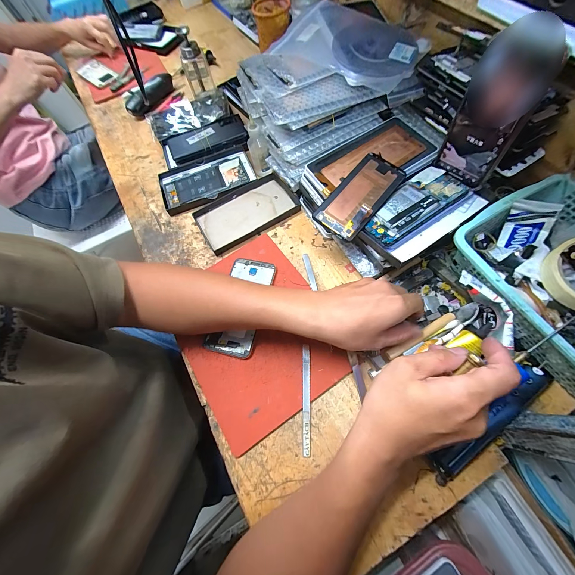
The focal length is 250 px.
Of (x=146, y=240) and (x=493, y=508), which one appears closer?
(x=493, y=508)

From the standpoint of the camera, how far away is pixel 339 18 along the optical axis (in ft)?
1.28

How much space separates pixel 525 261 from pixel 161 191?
592 millimetres

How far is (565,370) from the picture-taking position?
0.28 m

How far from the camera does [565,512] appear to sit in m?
0.33

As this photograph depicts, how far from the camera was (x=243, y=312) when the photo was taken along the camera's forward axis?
0.29 meters

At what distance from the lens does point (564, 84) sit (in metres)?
0.29

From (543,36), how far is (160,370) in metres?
0.57

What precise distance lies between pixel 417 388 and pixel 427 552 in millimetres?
228

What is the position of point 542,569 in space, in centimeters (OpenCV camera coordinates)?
(30.9, 34.1, 30.8)

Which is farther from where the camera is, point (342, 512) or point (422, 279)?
point (422, 279)

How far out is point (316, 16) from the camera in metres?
0.39

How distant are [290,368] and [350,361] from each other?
0.08 m

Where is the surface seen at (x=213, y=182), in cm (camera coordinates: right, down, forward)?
(-14.2, -19.9, 48.5)

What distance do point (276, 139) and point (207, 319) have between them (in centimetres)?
30.6

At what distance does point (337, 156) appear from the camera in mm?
401

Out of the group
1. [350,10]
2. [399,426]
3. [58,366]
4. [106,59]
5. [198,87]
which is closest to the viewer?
[399,426]

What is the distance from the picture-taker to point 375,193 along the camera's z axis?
359 mm

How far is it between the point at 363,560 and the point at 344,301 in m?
0.27

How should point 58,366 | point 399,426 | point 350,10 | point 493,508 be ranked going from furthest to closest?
point 350,10, point 493,508, point 58,366, point 399,426

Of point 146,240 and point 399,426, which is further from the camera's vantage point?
point 146,240

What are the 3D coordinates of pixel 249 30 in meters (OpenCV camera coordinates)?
(-0.101, -0.695, 0.687)

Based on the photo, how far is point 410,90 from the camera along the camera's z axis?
0.38 meters
